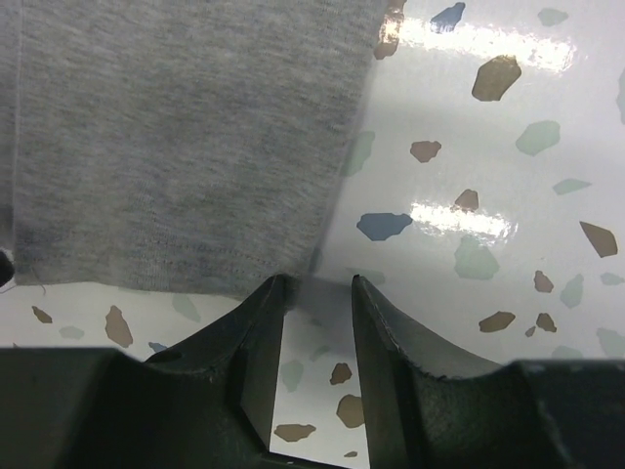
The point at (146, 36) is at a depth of 12.6 centimetres.
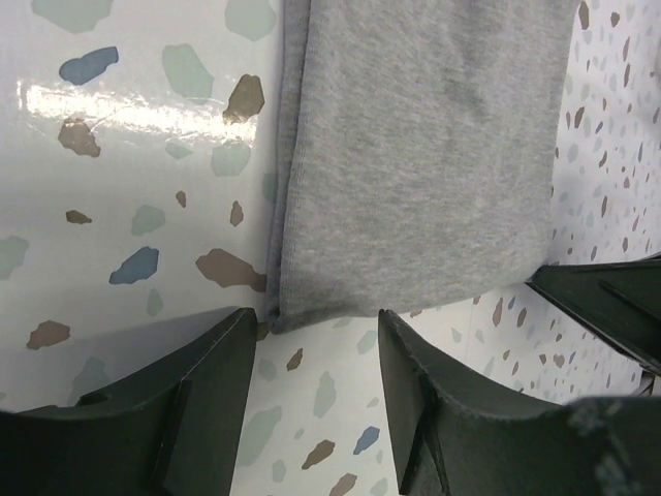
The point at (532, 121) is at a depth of 24.6 centimetres.
